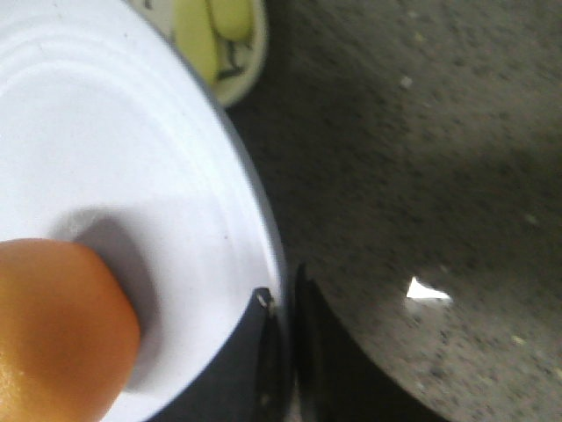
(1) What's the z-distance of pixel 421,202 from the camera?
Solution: 17.8 cm.
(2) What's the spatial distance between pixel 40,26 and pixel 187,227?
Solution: 8.4 cm.
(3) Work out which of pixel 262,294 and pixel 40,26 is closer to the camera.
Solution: Pixel 262,294.
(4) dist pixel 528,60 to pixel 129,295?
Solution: 16.7 cm.
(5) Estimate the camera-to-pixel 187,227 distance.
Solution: 13.8 cm.
